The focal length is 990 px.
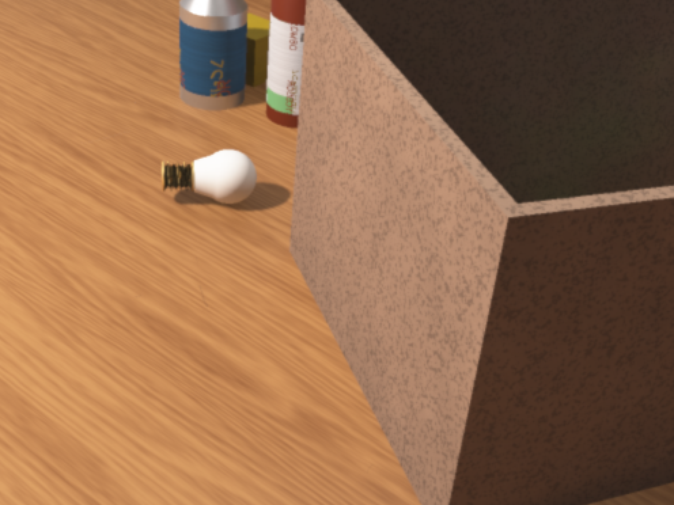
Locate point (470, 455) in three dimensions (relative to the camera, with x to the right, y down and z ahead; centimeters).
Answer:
(7.2, 10.9, 52.8)

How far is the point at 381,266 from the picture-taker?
60.2cm

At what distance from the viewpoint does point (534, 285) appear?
471mm

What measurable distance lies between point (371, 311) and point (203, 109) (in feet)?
1.40

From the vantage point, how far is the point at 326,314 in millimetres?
719

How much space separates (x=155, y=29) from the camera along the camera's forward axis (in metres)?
1.14

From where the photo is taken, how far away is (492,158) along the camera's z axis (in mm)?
795

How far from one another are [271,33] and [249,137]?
0.329ft

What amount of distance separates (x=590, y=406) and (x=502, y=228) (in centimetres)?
14.9

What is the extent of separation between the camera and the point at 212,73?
37.90 inches

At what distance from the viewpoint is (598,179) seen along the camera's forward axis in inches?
33.38

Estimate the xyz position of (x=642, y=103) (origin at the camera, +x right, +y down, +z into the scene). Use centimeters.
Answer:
(25.7, -12.5, 81.5)

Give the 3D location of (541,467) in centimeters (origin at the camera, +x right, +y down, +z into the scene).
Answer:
(11.6, 12.2, 55.7)

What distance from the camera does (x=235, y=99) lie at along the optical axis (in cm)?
99.1

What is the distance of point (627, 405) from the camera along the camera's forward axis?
0.55 metres
